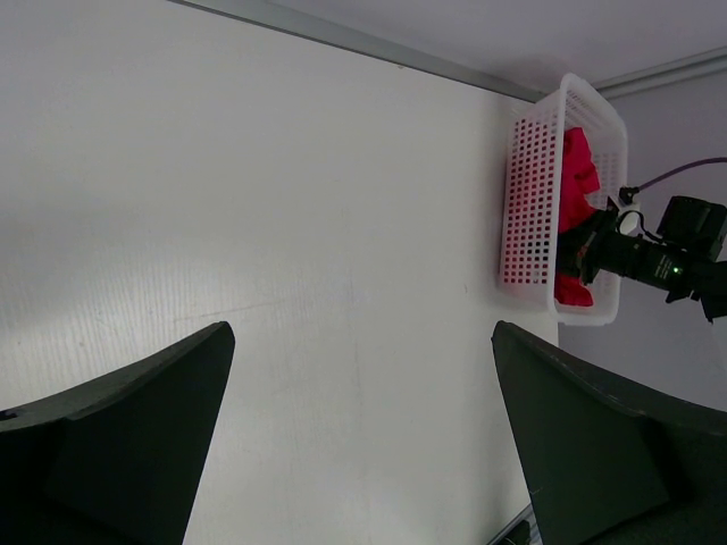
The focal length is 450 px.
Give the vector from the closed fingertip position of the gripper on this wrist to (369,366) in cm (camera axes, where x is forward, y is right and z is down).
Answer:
(35.6, 0.6, 8.1)

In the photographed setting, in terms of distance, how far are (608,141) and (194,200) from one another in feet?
2.274

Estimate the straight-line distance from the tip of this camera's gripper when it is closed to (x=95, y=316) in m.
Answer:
0.261

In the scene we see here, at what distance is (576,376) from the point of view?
3.73 inches

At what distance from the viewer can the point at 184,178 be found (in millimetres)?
362

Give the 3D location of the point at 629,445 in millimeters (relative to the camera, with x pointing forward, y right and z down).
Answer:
(73, 43, 27)

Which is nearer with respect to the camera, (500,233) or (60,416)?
(60,416)

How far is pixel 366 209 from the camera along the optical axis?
495 mm

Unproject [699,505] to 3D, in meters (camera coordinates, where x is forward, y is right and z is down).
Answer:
(0.060, 0.045, 0.031)

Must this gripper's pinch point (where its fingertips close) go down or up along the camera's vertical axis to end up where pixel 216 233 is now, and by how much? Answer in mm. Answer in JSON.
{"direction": "up", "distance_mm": 57}

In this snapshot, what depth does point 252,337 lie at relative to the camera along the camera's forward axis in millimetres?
407

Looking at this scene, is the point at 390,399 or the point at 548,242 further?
the point at 548,242

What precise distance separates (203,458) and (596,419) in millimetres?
101

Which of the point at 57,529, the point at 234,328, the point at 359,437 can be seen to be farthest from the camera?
the point at 359,437

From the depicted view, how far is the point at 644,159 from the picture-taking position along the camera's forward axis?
2.520 feet

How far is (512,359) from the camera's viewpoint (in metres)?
0.131

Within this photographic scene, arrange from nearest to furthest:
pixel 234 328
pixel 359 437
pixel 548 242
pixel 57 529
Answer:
pixel 57 529
pixel 234 328
pixel 359 437
pixel 548 242

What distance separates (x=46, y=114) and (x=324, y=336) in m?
0.293

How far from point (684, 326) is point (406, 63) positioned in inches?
25.17

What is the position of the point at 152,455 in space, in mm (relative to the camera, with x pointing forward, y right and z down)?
(95, -46, 38)

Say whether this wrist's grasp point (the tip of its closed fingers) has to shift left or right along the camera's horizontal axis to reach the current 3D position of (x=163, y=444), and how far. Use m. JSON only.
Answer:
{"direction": "left", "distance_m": 0.044}

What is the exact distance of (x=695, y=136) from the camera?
2.335 ft

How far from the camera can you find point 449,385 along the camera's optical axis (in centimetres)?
60.6

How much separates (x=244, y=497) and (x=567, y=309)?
507 millimetres

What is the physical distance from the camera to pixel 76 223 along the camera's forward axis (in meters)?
0.313

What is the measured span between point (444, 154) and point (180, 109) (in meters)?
0.341
